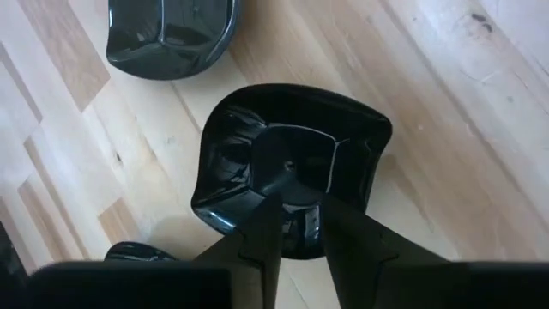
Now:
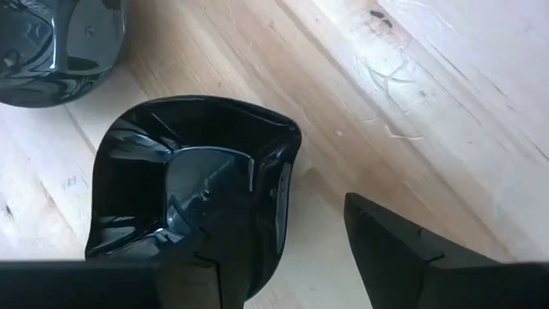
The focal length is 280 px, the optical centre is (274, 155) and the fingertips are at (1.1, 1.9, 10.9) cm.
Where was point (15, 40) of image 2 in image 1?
[149, 15]
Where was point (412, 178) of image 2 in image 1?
[482, 175]
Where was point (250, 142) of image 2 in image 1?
[339, 129]
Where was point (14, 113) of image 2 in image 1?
[124, 79]
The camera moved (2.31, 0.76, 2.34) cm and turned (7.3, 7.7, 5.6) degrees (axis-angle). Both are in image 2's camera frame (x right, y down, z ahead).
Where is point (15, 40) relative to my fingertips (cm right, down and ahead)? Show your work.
Match in image 1: (149, 15)
Lens distortion: small
Corrected for the turn = (149, 15) rotated by (-7.3, -7.7, -5.6) degrees = (97, 63)
Shift in x = 97 - 15 = 82 px
Pixels from centre = 97 - 274 = -177 px
Depth = (focal length * move right - pixels from centre * move ahead) / shift = (280 * 2.31 - (-177) * 2.34) / 82 = (646.8 - (-414.18)) / 82 = 1060.98 / 82 = 12.9 cm
Right of the camera: about -12.1 cm
Down from the camera: about -5.4 cm
From the fingertips = (right, down, depth) - fingertips = (-12.1, -5.4, 12.9) - (1.1, 1.9, 10.9) = (-13.2, -7.3, 2.0) cm
If I closed now, would that point be between the fingertips? no
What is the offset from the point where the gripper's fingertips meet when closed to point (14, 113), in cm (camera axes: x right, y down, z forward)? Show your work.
Match in image 1: (124, 79)
Lens distortion: small
Corrected for the turn = (124, 79) rotated by (-7.3, -7.7, -5.6) degrees = (70, 129)
Shift in x = 70 - 14 = 56 px
Pixels from centre = 70 - 274 = -204 px
Depth = (focal length * move right - pixels from centre * move ahead) / shift = (280 * 2.31 - (-204) * 2.34) / 56 = (646.8 - (-477.36)) / 56 = 1124.16 / 56 = 20.1 cm
Right of the camera: about -19.0 cm
Down from the camera: about -3.0 cm
From the fingertips = (right, down, depth) - fingertips = (-19.0, -3.0, 20.1) - (1.1, 1.9, 10.9) = (-20.1, -4.9, 9.2) cm
If I closed now, would that point be between the fingertips? no
